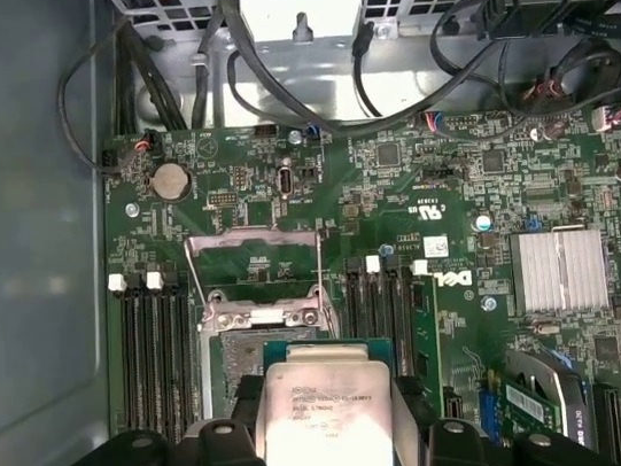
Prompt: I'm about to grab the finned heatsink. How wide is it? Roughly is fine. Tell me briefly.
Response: The finned heatsink is approximately 2 inches in width.

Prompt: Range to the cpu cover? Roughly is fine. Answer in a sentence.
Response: The picture puts the cpu cover at a depth of 10 inches.

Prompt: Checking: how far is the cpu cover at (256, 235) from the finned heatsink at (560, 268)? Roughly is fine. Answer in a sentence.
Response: From the cpu cover to the finned heatsink it is 6 inches.

